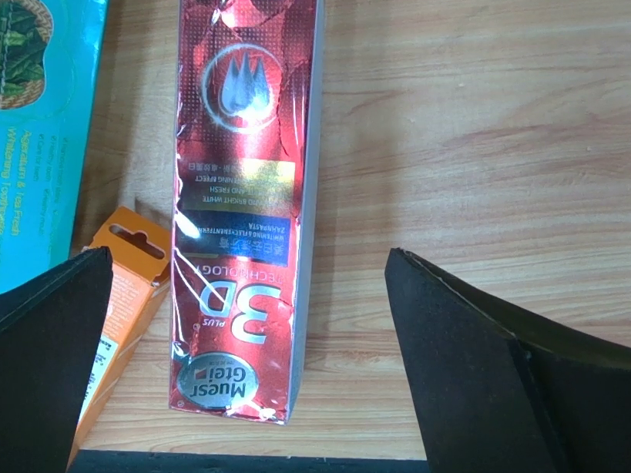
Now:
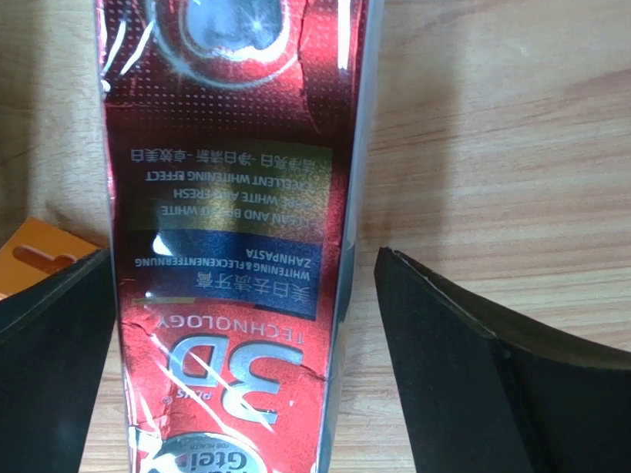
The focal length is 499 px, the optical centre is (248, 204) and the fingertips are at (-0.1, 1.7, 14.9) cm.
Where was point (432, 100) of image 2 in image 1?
[364, 149]
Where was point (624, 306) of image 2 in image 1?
[500, 287]
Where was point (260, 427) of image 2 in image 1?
[255, 346]
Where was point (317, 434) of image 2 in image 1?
[290, 351]
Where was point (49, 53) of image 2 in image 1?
[141, 119]
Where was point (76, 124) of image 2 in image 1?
[152, 160]
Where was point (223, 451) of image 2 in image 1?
[230, 367]
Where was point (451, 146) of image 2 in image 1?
[377, 177]
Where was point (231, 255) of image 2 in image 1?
[240, 227]
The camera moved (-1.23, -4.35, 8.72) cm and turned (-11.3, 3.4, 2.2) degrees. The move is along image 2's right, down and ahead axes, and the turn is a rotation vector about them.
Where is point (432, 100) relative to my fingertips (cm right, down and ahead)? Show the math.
Same point in image 1: (364, 149)
Lens distortion: small
Without the rotation = (364, 149) rotated by (11.3, -3.4, -2.2) degrees = (333, 43)
Shift in x = 333 - 432 = -99 px
Pixels from centre = 333 - 248 = 85 px
Depth = (focal length · move right - pixels from centre · move ahead) / shift = (499 · (-1.23) - 85 · 8.72) / (-99) = (-613.77 - 741.2) / (-99) = -1354.97 / (-99) = 13.7 cm
Right of the camera = (x - centre x) · depth / focal length = (432 - 248) · 13.7 / 499 = 5.1 cm
Down from the camera = (y - centre y) · depth / focal length = (100 - 204) · 13.7 / 499 = -2.9 cm
From the fingertips = (right, down, depth) - fingertips = (5.1, -2.9, 13.7) - (-0.1, 1.7, 14.9) = (5.2, -4.6, -1.2) cm
Between the fingers? no
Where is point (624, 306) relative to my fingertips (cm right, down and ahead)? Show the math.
Same point in image 1: (500, 287)
Lens distortion: small
Without the rotation = (500, 287) rotated by (11.3, -3.4, -2.2) degrees = (462, 178)
Shift in x = 462 - 624 = -162 px
Pixels from centre = 462 - 248 = 214 px
Depth = (focal length · move right - pixels from centre · move ahead) / shift = (499 · (-1.23) - 214 · 8.72) / (-162) = (-613.77 - 1866.08) / (-162) = -2479.85 / (-162) = 15.3 cm
Right of the camera ≈ 11.7 cm
Down from the camera ≈ 3.2 cm
From the fingertips = (right, down, depth) - fingertips = (11.7, 3.2, 15.3) - (-0.1, 1.7, 14.9) = (11.8, 1.5, 0.4) cm
Between the fingers? no
